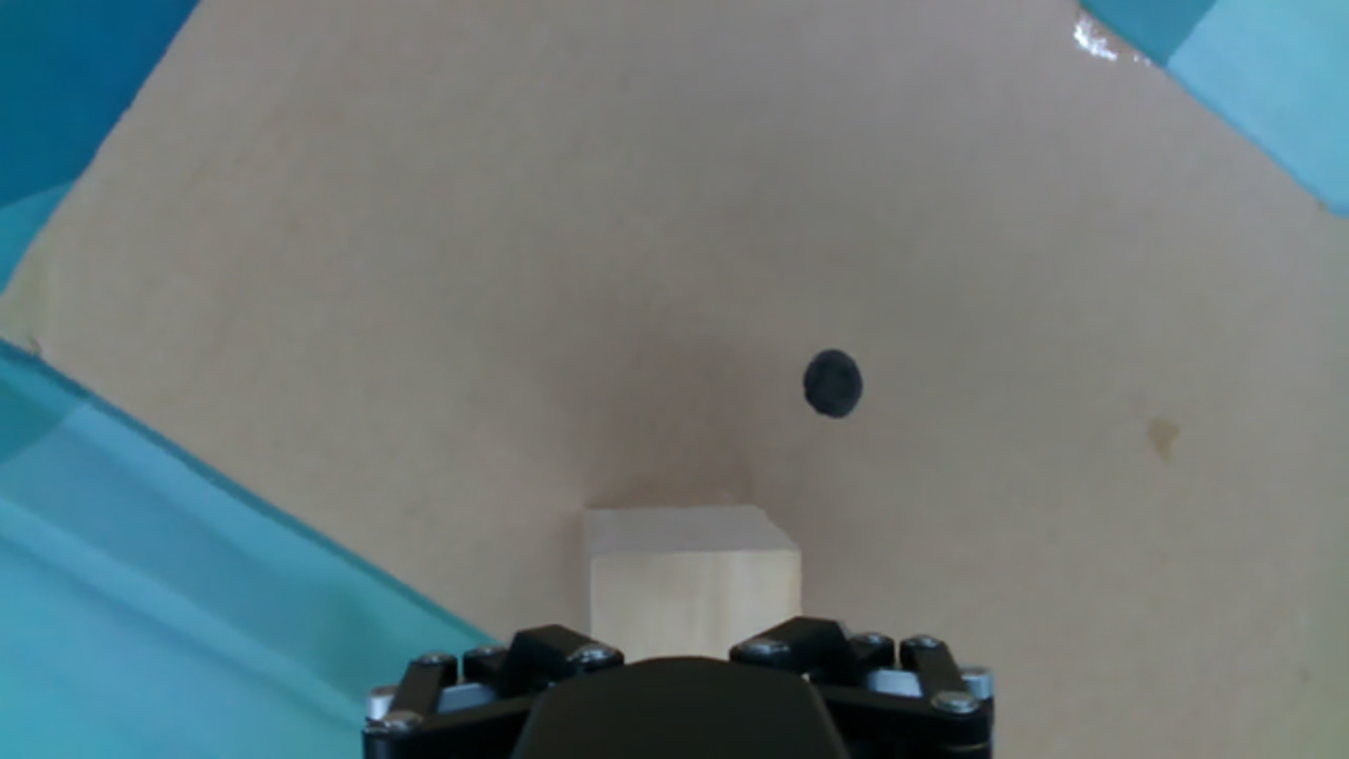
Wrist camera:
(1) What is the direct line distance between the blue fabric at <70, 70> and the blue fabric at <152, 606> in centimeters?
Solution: about 16.3 centimetres
